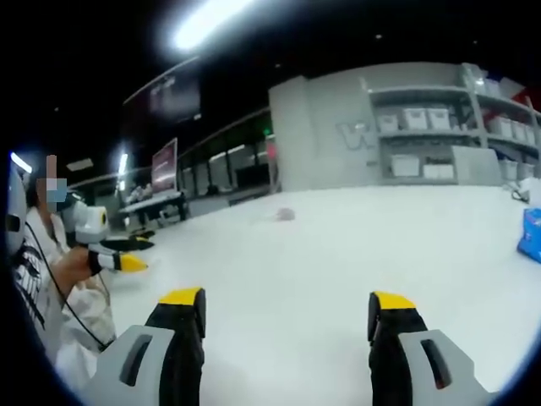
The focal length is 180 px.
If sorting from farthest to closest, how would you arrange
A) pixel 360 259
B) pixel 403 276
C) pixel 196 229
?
pixel 196 229 → pixel 360 259 → pixel 403 276

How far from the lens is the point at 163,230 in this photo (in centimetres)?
61.8

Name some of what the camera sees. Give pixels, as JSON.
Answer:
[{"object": "blue box", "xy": [532, 234]}]

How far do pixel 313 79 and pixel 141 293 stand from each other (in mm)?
3517

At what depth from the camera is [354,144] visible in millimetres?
2543

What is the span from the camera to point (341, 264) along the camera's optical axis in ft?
0.779

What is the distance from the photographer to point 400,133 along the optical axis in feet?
5.341

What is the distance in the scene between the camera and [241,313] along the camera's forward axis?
163mm

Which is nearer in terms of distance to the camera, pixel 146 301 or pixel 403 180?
pixel 146 301

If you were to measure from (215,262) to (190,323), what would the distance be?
246 mm

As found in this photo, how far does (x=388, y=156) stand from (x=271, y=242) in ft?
8.695

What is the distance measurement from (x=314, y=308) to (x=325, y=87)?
3.308 m

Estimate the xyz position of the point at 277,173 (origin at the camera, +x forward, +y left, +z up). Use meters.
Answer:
(3.080, 0.075, 0.636)

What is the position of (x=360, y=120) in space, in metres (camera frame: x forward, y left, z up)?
(2.397, -1.247, 1.428)

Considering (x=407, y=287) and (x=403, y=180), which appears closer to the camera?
(x=407, y=287)

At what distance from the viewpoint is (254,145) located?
11.583ft

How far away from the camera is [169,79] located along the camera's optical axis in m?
0.543

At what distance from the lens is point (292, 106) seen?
269.0 cm
